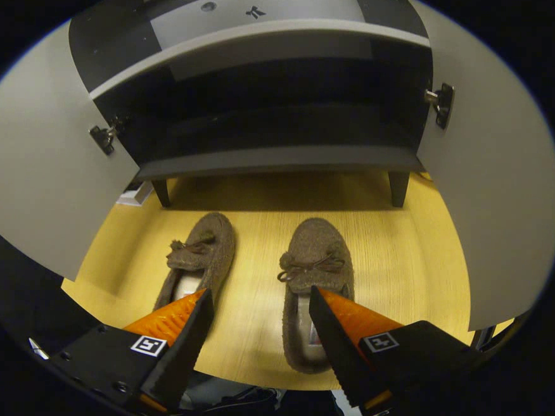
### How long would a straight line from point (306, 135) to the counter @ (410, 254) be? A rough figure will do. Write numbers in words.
Two hundred sixty-eight millimetres.

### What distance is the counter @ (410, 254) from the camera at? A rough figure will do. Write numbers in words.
Two hundred sixty-nine millimetres.

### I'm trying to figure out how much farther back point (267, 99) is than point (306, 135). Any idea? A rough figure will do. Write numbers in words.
Sixty millimetres.

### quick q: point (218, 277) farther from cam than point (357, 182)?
No.

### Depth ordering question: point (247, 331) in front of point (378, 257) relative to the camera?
Yes.

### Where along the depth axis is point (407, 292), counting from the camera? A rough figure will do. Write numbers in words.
Two hundred thirty-one millimetres.

